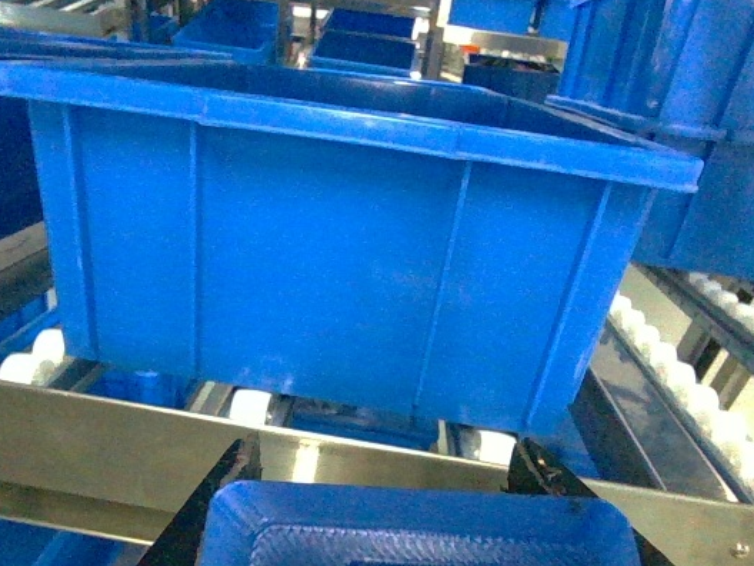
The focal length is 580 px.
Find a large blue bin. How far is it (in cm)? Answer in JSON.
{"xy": [352, 250], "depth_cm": 29.8}
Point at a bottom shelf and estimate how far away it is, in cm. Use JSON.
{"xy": [7, 436], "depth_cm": 29.7}
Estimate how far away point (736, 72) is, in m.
0.629
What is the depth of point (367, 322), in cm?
31.6
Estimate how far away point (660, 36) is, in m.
0.643
